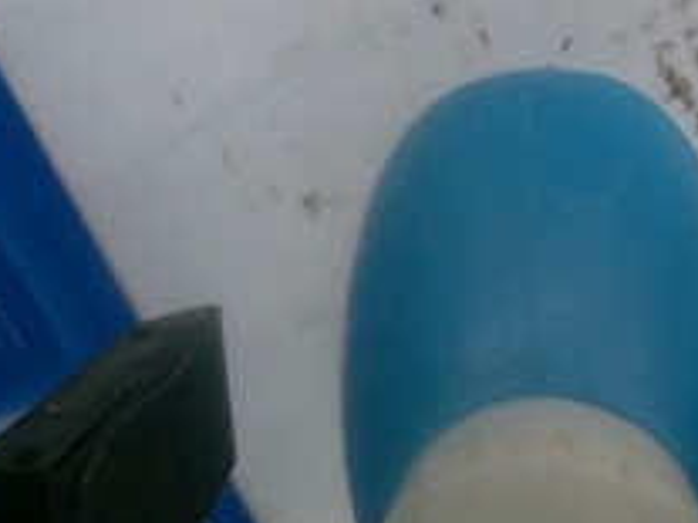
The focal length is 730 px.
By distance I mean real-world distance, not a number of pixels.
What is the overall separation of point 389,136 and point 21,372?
0.433 ft

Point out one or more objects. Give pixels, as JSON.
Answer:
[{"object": "blue bottle", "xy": [554, 308]}]

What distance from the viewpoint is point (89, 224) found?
0.281 m

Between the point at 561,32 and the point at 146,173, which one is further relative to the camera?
the point at 146,173

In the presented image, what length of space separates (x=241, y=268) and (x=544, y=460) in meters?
0.223

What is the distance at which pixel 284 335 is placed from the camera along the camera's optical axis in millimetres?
269

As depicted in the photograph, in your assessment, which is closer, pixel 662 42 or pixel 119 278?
pixel 662 42

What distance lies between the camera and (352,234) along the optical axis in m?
0.255

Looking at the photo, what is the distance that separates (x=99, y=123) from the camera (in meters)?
0.272

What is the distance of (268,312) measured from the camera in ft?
0.883

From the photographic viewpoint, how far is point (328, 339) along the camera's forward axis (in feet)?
0.869

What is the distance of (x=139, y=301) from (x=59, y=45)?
9.3 centimetres

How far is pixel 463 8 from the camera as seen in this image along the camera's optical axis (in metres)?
0.231

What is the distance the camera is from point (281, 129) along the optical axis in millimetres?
255

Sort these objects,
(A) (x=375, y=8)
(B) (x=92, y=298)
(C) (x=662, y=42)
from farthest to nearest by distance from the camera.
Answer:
(B) (x=92, y=298) > (A) (x=375, y=8) > (C) (x=662, y=42)

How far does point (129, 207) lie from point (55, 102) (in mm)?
44

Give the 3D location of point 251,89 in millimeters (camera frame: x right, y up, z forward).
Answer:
(-32, 57, 255)

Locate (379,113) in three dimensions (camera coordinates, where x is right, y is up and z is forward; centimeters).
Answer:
(1.1, 4.9, 24.5)
